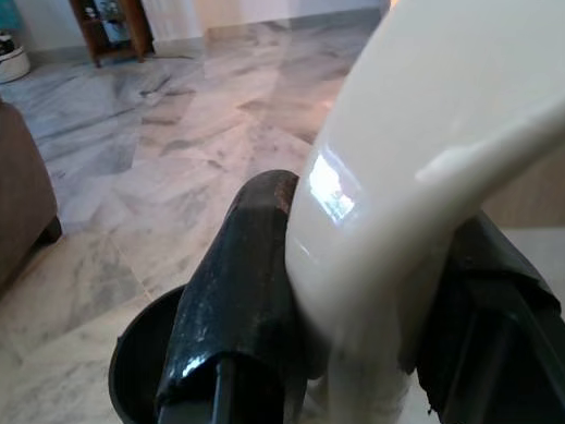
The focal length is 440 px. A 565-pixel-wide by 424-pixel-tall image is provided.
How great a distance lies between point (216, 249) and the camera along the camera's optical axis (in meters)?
0.069

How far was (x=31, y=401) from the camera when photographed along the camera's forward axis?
39.79 inches

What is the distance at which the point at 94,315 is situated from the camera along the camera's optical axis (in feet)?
3.861

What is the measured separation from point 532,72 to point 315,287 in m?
0.040

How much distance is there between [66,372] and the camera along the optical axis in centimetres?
105.3

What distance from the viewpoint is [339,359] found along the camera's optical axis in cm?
6.7

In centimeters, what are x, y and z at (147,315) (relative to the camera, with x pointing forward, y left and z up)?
(79.1, 23.7, -18.2)

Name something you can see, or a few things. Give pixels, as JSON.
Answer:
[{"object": "dustpan handle", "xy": [466, 114]}]

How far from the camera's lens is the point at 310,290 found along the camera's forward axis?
61 mm

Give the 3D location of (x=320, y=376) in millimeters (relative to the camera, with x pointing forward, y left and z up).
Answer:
(72, -6, -26)

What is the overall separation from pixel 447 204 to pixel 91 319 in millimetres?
1248

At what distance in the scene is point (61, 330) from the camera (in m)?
1.153

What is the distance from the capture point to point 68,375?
104.4cm
